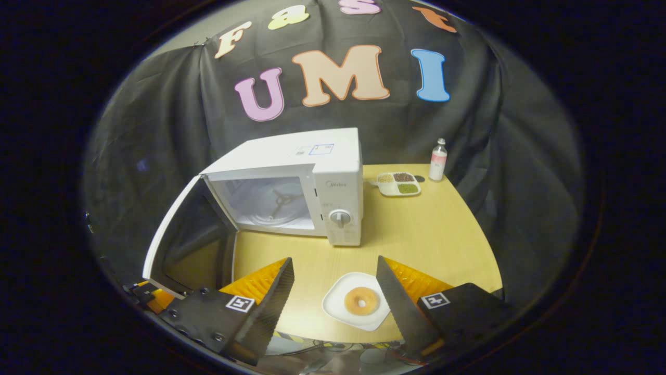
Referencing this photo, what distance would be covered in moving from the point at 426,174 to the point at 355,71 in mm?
547

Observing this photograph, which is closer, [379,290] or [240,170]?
[379,290]

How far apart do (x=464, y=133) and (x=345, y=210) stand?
26.63 inches

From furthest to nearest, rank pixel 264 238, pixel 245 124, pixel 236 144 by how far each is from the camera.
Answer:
pixel 236 144 > pixel 245 124 > pixel 264 238

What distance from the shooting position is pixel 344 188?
27.8 centimetres

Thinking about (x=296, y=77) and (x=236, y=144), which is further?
(x=236, y=144)

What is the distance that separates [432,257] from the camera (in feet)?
1.027

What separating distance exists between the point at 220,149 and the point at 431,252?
1081 millimetres

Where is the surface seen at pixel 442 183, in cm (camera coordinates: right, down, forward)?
(42.2, -3.5, 54.9)

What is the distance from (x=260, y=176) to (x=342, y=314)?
363 mm

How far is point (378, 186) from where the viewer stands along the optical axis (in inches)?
22.91

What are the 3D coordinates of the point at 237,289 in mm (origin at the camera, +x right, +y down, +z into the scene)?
(-65, 76, 79)

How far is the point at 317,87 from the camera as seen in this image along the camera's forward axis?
1.746 ft

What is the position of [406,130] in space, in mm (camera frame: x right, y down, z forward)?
(295, -278, 591)

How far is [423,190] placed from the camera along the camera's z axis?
0.532m

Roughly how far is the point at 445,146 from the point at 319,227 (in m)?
0.646

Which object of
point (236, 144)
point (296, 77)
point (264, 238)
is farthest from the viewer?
point (236, 144)

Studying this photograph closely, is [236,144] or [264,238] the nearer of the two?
[264,238]

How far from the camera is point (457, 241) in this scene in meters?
0.328

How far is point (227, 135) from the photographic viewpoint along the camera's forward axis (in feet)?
2.360

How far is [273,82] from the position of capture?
1.718 ft

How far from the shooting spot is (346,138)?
37.7 cm

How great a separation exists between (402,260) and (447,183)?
1.353 feet
